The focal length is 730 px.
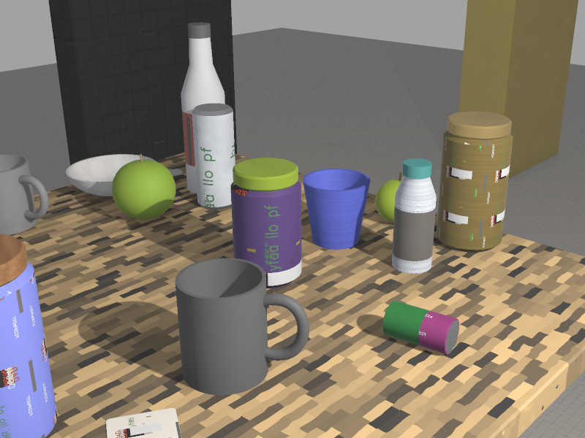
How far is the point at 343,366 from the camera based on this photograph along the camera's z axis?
0.638 metres

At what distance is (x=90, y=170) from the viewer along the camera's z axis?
3.547 ft

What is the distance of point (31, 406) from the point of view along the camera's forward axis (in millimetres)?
526

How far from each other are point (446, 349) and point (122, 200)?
464 mm

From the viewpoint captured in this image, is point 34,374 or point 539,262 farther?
point 539,262

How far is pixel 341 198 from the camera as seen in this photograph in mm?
824

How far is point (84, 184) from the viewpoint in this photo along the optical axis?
99.3cm

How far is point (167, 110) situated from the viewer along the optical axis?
2073mm

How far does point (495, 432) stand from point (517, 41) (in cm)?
233.7

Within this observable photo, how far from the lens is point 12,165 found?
948mm

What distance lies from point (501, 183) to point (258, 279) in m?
0.342

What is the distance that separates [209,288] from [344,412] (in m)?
0.158

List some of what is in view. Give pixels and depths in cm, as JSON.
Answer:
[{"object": "bottle", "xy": [414, 218], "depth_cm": 77.6}, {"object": "mug", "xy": [19, 196], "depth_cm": 90.2}, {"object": "jar", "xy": [268, 217], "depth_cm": 73.5}]

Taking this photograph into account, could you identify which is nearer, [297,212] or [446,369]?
[446,369]

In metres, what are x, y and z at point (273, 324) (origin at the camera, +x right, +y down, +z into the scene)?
(-0.019, 0.102, 0.704)

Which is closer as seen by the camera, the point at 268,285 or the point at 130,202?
the point at 268,285

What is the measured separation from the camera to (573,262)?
0.822 metres

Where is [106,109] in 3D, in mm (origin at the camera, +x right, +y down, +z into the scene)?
(-489, -289, 1924)
